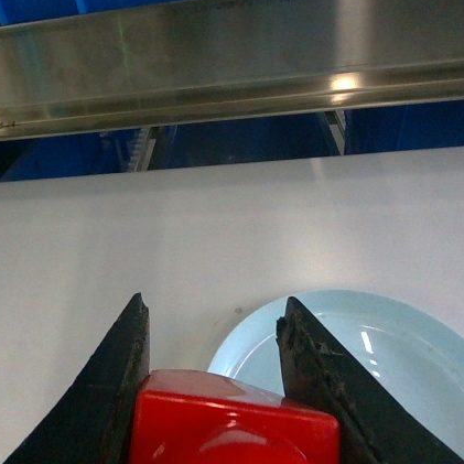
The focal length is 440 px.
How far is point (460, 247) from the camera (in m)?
0.346
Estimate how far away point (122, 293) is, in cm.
36.8
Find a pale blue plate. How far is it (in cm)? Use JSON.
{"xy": [408, 366], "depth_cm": 28.2}
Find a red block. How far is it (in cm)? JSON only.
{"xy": [237, 424], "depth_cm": 6.8}
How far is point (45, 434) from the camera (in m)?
0.061
